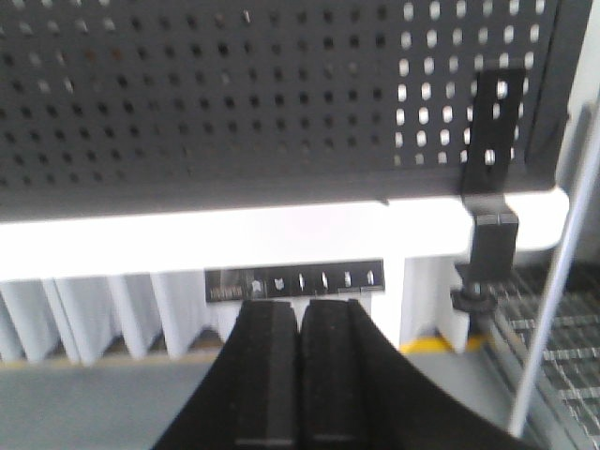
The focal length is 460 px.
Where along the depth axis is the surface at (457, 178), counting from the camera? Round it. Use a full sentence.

Looking through the camera, the surface at (457, 178) is about 35 cm away.

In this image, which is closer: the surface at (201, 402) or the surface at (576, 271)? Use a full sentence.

Depth-wise, of the surface at (201, 402) and the surface at (576, 271), the nearer is the surface at (201, 402).

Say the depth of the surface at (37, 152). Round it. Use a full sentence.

The distance from the camera to the surface at (37, 152) comes out to 33 cm.

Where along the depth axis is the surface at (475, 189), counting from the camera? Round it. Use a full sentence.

The surface at (475, 189) is at a depth of 35 cm.

